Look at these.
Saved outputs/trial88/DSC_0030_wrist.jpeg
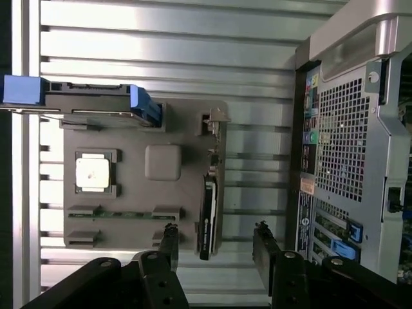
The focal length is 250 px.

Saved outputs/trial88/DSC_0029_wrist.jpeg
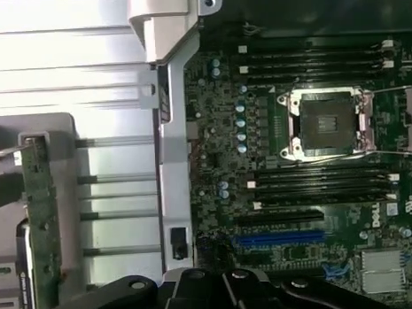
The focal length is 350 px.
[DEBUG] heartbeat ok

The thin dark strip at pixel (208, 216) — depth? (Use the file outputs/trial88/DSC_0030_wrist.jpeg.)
The thin dark strip at pixel (208, 216) is at a depth of 276 mm.
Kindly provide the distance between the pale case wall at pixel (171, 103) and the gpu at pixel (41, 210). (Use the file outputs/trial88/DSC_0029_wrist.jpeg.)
The real-world distance between the pale case wall at pixel (171, 103) and the gpu at pixel (41, 210) is approximately 174 mm.
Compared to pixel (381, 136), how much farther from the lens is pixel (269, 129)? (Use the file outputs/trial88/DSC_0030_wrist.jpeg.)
From the viewpoint, pixel (269, 129) is farther than pixel (381, 136) by approximately 157 mm.
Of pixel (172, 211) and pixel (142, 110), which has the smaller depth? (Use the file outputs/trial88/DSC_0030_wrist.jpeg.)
Between pixel (172, 211) and pixel (142, 110), the one more in the foreground is pixel (142, 110).
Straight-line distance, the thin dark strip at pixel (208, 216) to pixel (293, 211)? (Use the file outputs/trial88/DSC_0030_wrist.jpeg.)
The direct distance between the thin dark strip at pixel (208, 216) and pixel (293, 211) works out to 138 mm.
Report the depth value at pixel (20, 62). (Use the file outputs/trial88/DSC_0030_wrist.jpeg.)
Measured from the camera, pixel (20, 62) is 334 mm away.
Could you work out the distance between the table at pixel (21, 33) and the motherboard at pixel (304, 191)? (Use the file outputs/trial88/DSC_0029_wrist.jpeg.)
In the real scene, the table at pixel (21, 33) and the motherboard at pixel (304, 191) are separated by 344 mm, point to point.
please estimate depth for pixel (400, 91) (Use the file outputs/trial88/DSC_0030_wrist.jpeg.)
The depth of pixel (400, 91) is 338 mm.
